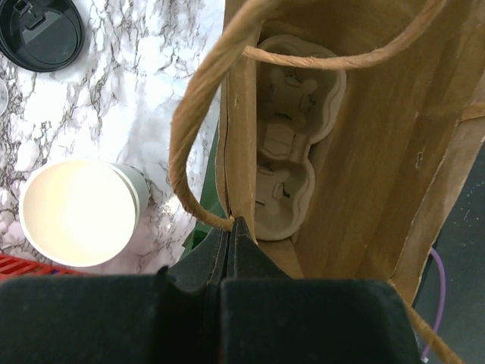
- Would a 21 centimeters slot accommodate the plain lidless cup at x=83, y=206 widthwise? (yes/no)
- yes
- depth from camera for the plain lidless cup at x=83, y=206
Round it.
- 24 centimeters
